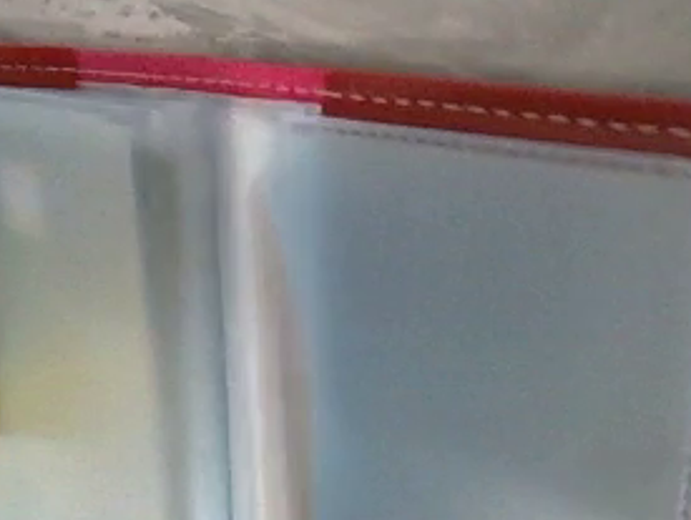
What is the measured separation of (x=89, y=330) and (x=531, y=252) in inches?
2.86

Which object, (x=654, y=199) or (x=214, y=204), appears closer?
(x=654, y=199)

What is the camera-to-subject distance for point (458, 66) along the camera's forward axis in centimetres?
11.1

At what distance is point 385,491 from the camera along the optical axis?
129 millimetres

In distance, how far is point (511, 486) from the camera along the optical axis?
0.391ft

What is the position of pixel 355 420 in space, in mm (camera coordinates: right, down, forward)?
(1, 21, 129)

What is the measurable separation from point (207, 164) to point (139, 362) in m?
0.034

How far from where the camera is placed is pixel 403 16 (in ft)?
0.372

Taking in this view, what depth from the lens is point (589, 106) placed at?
10.4 centimetres

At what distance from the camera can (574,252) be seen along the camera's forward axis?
10.8 cm

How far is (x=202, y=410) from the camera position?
143 mm

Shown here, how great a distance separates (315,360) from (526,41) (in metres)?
0.049

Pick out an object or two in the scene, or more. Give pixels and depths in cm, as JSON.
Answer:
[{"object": "raised leaf", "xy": [267, 415], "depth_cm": 13.7}]

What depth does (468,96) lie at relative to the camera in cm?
11.1

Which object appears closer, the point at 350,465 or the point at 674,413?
the point at 674,413

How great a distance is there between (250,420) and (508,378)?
41 mm

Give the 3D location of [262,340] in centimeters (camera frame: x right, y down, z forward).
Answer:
(-1.1, 1.1, 13.4)

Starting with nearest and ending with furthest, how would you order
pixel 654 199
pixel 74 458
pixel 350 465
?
pixel 654 199
pixel 350 465
pixel 74 458
